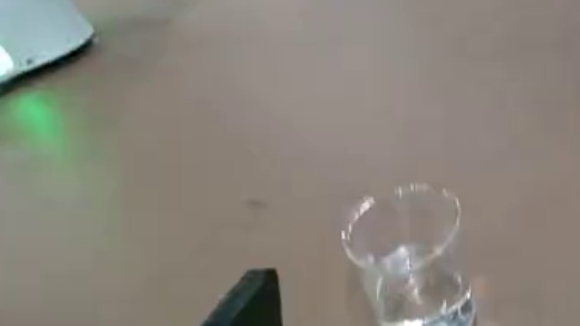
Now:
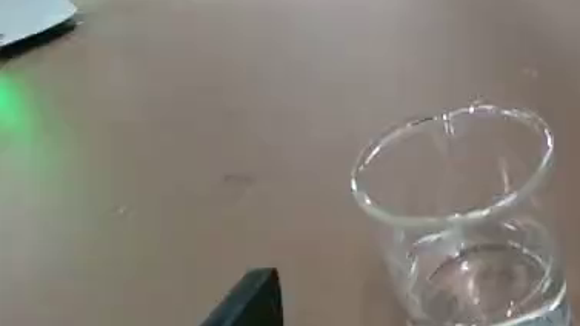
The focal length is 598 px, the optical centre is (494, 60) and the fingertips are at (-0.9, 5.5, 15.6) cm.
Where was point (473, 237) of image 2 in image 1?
[417, 263]
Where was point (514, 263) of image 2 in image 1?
[443, 280]
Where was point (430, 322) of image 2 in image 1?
[389, 315]
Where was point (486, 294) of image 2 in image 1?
[425, 298]
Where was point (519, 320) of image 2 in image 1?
[444, 313]
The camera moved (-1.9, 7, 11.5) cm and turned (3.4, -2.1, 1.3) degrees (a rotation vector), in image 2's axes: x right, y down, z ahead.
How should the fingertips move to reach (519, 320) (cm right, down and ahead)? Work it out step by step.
Same point in image 1: (444, 313)
Lens distortion: small
Corrected for the turn = (444, 313) rotated by (-3.4, 2.1, -1.3) degrees = (471, 356)
Shift in x = 471 - 519 = -48 px
Pixels from centre = 471 - 494 = -23 px
Depth = (focal length · move right - pixels from centre · move ahead) / shift = (598 · (-1.9) - (-23) · 11.5) / (-48) = (-1136.2 - (-264.5)) / (-48) = -871.7 / (-48) = 18.2 cm
Right of the camera = (x - centre x) · depth / focal length = (519 - 494) · 18.2 / 598 = 0.8 cm
Down from the camera = (y - centre y) · depth / focal length = (320 - 60) · 18.2 / 598 = 7.9 cm
Offset = (right, down, depth) - fingertips = (0.8, 7.9, 18.2) - (-0.9, 5.5, 15.6) = (1.7, 2.4, 2.6) cm
Would closing now pinch that exact spot? no
